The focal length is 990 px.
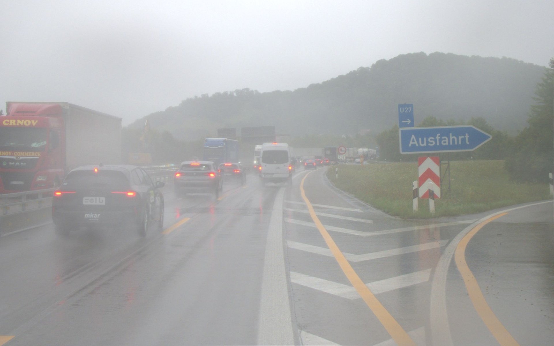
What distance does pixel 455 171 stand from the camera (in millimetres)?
28376

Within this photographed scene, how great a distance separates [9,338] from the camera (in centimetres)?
834

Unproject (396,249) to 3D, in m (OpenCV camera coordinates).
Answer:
(3.49, 2.30, 28.59)

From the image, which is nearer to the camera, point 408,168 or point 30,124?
point 408,168

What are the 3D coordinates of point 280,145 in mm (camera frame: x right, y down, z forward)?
(338, -1407, 58375)

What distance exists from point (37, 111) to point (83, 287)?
25.2m

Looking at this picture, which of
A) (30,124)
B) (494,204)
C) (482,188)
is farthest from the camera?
(30,124)

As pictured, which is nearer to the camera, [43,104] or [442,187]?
[442,187]

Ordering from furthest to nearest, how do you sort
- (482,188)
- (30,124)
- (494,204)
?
(30,124), (494,204), (482,188)

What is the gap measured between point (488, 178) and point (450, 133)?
862 centimetres

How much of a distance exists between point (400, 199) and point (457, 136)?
8.95 meters

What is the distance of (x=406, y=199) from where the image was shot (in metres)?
28.6

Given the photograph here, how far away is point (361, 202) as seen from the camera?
94.3ft

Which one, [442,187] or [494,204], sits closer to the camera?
[442,187]

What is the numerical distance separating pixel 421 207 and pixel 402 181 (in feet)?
3.06

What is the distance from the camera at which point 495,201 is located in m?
28.2

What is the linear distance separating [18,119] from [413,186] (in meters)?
19.1

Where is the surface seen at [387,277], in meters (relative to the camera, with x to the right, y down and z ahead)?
(3.23, 3.10, 28.54)

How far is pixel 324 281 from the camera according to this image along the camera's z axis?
2864cm

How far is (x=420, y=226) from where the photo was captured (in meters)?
28.5

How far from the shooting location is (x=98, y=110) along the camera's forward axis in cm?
1772

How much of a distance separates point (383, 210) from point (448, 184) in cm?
202

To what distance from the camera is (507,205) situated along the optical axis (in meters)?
31.1
